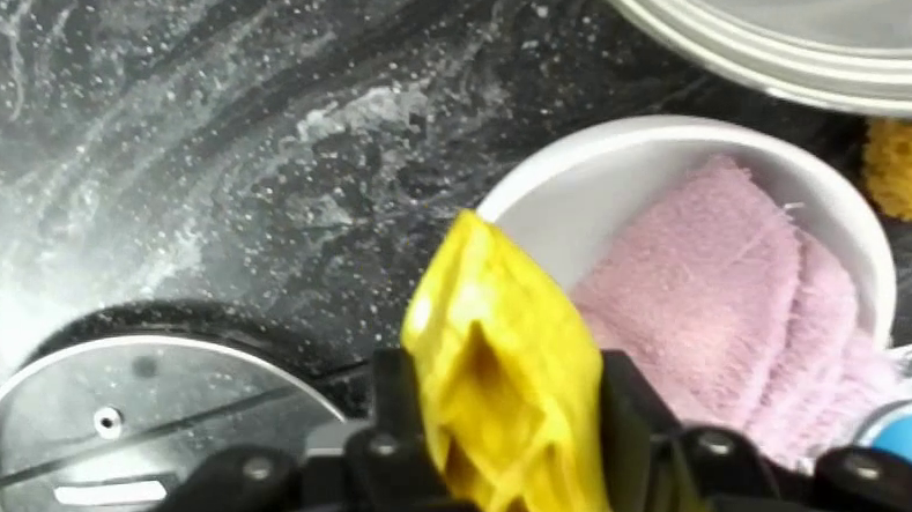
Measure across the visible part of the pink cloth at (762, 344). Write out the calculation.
True size ≈ 8.3 cm
Edges: (634, 219), (852, 431)
Size in pixels = √((852 − 634)² + (431 − 219)²) = 304 px
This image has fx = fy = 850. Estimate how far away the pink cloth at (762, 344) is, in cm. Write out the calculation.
Depth = focal length × true size / size in pixels = 850 × 8.3 / 304 = 23.2 cm
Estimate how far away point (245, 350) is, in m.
0.298
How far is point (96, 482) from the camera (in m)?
0.337
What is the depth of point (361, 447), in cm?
12.5
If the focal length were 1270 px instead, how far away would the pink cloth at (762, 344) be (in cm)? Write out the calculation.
Depth = focal length × true size / size in pixels = 1270 × 8.3 / 304 = 34.7 cm
